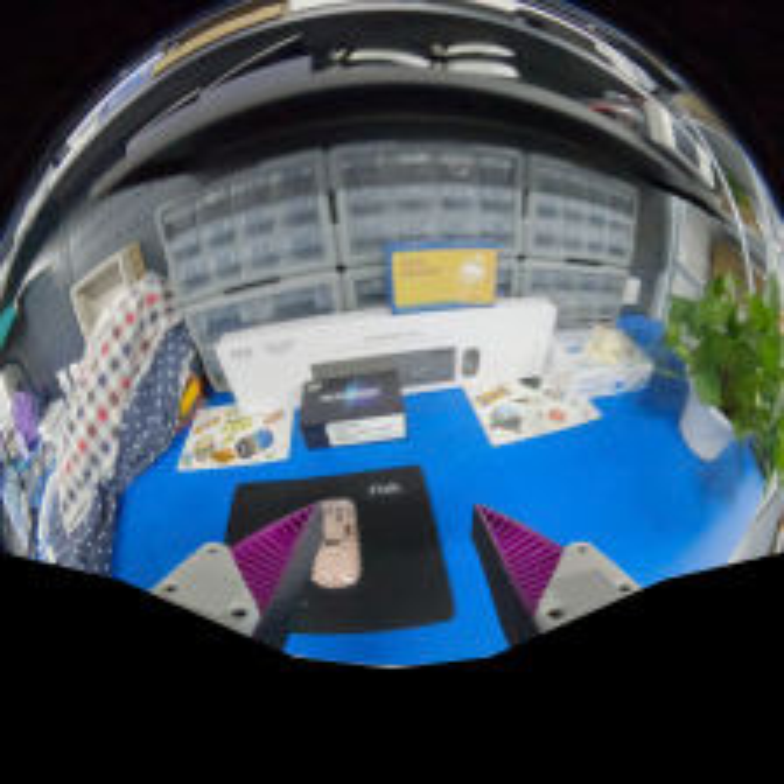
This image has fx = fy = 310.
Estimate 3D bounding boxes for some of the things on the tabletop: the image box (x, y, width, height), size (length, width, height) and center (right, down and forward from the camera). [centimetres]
- black box: [301, 371, 105, 77]; [14.5, 8.8, 5.7]; [-5.6, 3.1, 44.2] cm

